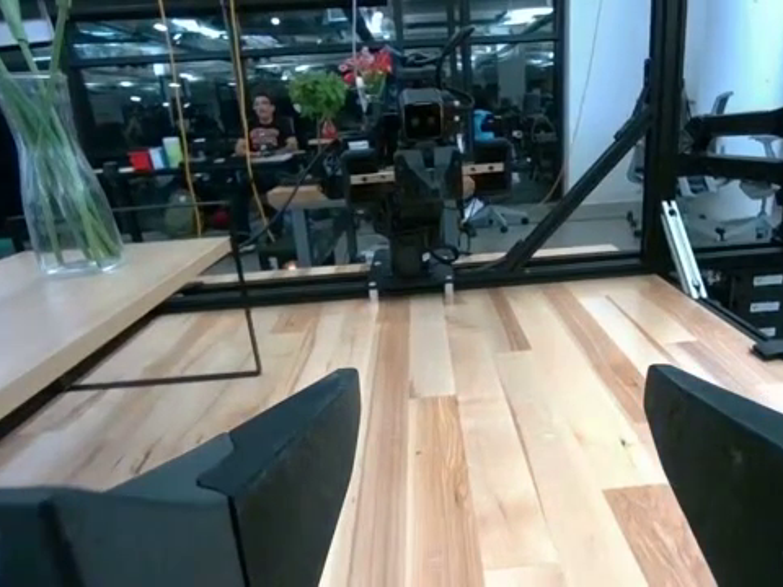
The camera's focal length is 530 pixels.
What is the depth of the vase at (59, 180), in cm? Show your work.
Physical size ≈ 14.3 cm
Endpoints: (32, 73), (83, 271)
Size in the image = √((83 - 32)² + (271 - 73)²) = 204 px
Distance = focal length × physical size / size in the image = 530 × 14.3 / 204 = 37.2 cm
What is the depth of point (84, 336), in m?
0.286
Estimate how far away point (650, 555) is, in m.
0.307
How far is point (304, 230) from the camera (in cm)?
205.4
